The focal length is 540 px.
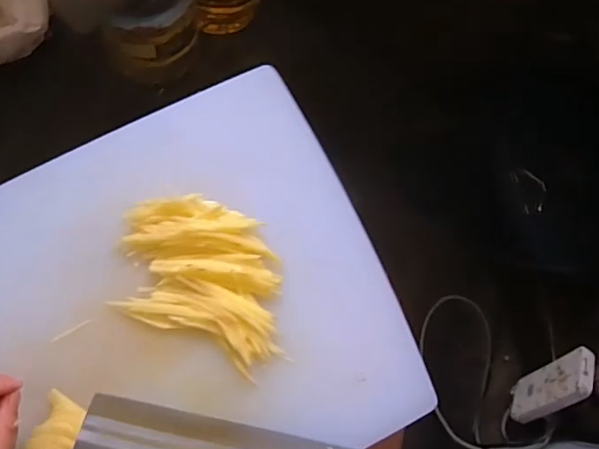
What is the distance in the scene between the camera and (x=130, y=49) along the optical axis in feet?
2.451

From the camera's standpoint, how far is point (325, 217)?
43.5cm

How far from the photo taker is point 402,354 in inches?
16.51

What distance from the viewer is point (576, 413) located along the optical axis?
754 mm

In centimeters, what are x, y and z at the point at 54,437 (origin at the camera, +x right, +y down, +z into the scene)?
(-17.3, 16.1, 34.9)

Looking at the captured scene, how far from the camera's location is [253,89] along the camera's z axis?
1.467 feet

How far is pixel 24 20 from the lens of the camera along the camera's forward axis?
750 mm

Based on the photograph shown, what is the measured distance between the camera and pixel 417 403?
413mm

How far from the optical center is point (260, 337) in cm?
39.4

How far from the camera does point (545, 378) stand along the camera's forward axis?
2.541ft
